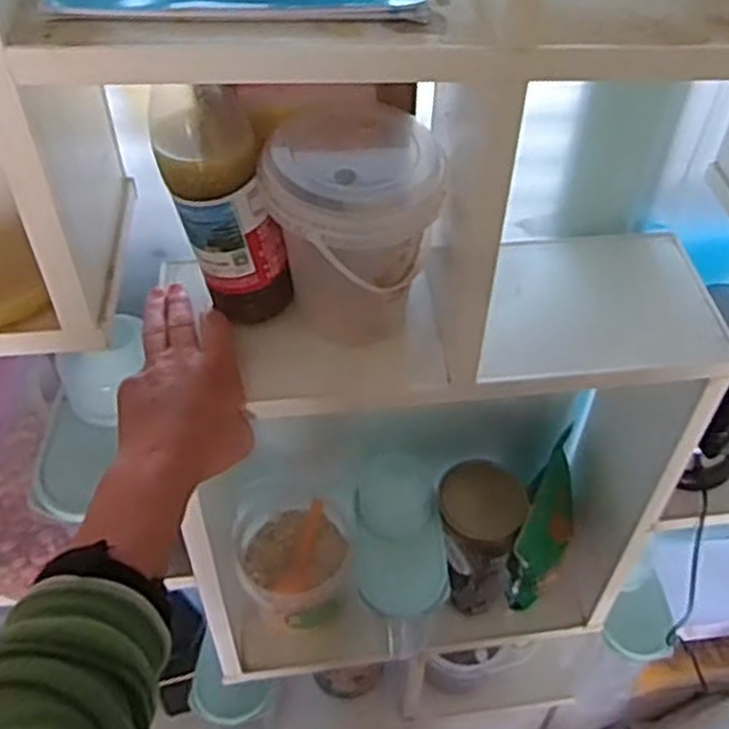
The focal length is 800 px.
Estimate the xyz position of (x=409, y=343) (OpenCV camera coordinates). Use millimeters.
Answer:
(35, -17, 606)

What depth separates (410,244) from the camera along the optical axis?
0.533 meters

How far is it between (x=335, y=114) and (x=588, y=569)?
0.643 m

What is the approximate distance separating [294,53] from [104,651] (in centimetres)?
30.2

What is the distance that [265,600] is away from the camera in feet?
2.941

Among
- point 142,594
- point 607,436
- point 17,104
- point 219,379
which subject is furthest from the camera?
point 607,436

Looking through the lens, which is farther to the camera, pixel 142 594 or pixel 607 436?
pixel 607 436

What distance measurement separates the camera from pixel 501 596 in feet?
3.121

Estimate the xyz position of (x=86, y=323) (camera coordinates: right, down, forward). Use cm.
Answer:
(-16.3, -2.6, 49.2)

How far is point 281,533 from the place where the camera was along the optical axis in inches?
37.15

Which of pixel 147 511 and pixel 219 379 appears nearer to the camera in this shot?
pixel 147 511

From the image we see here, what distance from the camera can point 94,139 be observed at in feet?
1.708

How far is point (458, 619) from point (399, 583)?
6.42 inches

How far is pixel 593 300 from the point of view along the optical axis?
0.644m

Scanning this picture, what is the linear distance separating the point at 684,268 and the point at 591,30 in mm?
318

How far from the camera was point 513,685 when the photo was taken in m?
1.089

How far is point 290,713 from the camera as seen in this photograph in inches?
43.47

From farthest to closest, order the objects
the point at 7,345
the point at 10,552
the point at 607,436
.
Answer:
the point at 607,436 > the point at 10,552 > the point at 7,345

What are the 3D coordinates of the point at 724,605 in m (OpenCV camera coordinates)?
(0.481, 0.318, 1.066)

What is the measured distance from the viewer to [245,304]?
0.604 metres

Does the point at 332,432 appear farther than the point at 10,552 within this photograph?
Yes

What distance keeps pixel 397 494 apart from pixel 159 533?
0.409 m

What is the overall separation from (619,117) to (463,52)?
275mm
